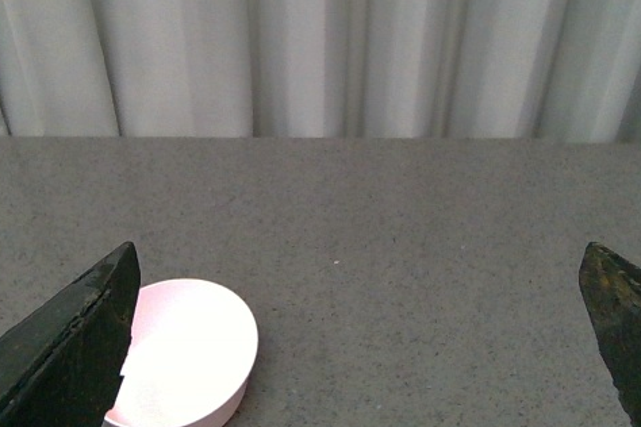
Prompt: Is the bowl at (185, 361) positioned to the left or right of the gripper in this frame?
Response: Left.

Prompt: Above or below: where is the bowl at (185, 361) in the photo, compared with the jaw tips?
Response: Below.

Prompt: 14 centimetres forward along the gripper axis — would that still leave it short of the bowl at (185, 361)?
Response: Yes.

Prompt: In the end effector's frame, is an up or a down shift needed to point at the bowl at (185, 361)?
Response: Down.

